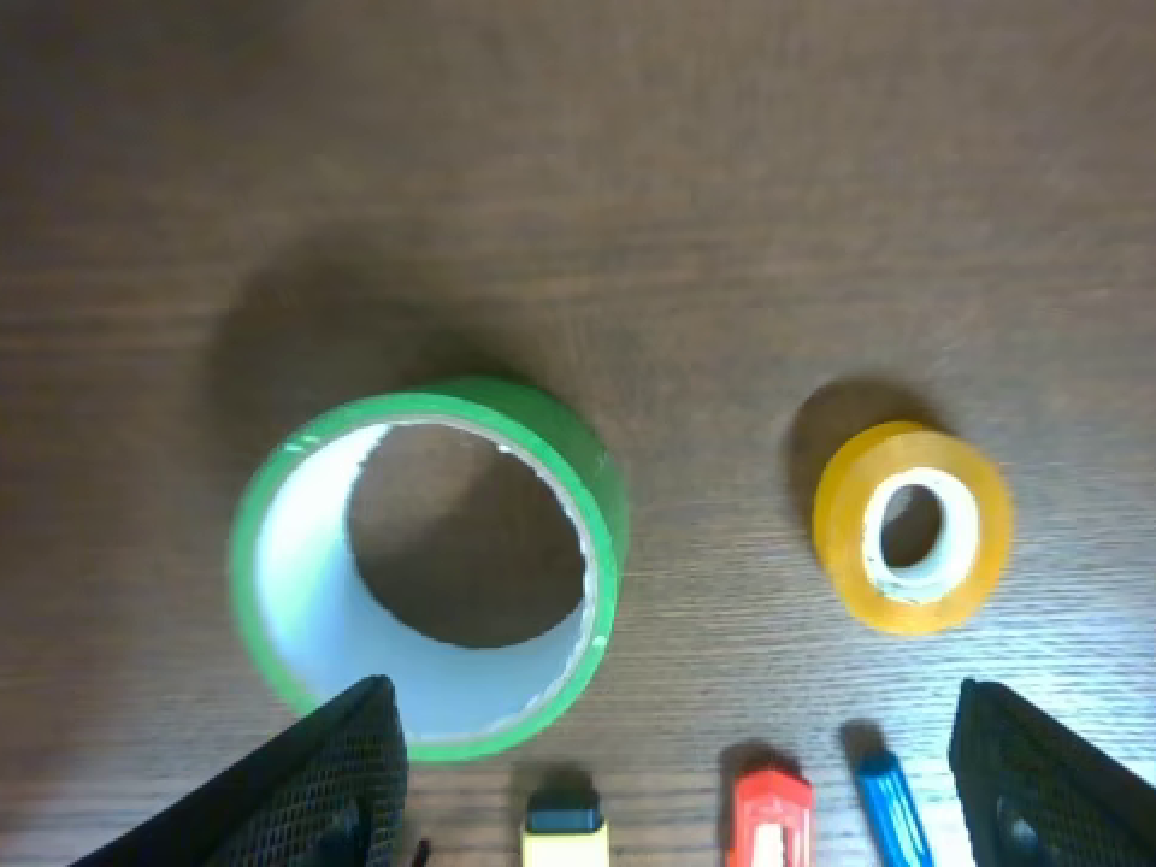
Query: Pushing the green-rimmed tape roll at column 480, row 697 away from the yellow tape roll at column 913, row 600: right or left, camera view?
a: right
b: left
Result: b
Query: If the image were wrongly displayed as its mirror image, which way would one look from the yellow tape roll at column 913, row 600 to find the green-rimmed tape roll at column 480, row 697, left or right?
a: right
b: left
Result: a
